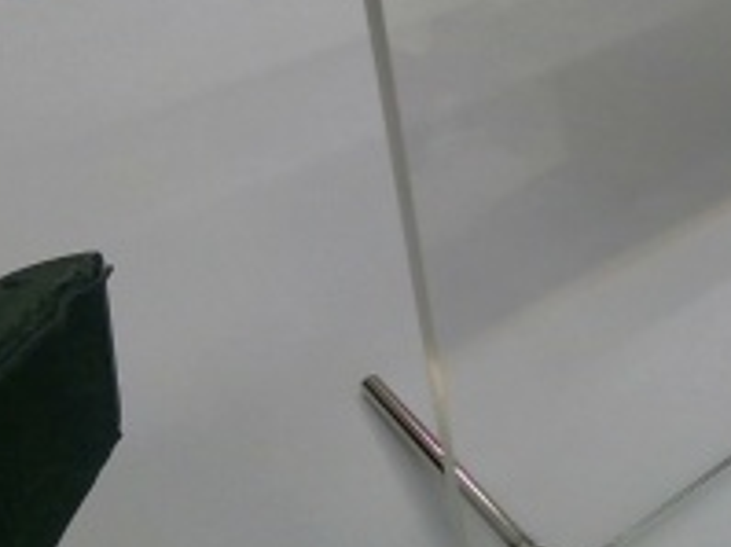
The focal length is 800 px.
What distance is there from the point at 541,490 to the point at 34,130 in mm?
245

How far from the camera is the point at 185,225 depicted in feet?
0.87

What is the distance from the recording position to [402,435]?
20.1 centimetres

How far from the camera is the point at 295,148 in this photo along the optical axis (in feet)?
0.96

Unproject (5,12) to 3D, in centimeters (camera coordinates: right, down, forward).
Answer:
(-17.7, -12.9, 39.0)

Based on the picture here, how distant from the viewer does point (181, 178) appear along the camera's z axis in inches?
11.21

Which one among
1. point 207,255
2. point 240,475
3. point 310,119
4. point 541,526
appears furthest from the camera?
point 310,119

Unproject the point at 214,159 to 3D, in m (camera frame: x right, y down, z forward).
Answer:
(-0.055, -0.042, 0.292)

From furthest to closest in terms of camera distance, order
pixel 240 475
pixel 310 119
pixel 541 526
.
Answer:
pixel 310 119 > pixel 240 475 > pixel 541 526

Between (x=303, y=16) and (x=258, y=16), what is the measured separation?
0.02 m

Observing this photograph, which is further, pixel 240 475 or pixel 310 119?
pixel 310 119

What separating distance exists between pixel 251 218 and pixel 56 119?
109 millimetres

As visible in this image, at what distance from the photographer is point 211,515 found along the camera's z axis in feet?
0.63

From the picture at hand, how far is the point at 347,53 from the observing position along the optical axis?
340 millimetres

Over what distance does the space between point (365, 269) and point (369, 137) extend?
0.07 m

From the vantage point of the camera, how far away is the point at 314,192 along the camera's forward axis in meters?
0.27

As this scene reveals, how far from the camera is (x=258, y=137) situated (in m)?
0.30

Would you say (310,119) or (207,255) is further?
(310,119)

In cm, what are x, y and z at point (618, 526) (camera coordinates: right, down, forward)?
(5.8, 5.7, 18.2)

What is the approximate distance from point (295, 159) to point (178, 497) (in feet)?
0.44

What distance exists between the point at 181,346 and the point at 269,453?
0.05 m

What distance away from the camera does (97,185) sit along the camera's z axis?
0.29 m
